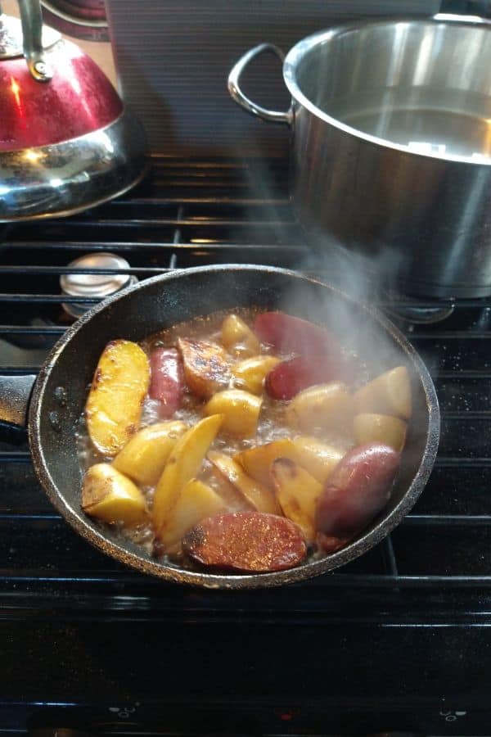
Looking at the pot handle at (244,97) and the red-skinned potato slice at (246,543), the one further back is the pot handle.
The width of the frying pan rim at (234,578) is 20 cm.
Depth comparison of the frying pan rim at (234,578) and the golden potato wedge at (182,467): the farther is the golden potato wedge.
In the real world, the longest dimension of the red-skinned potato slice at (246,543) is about 6 cm.
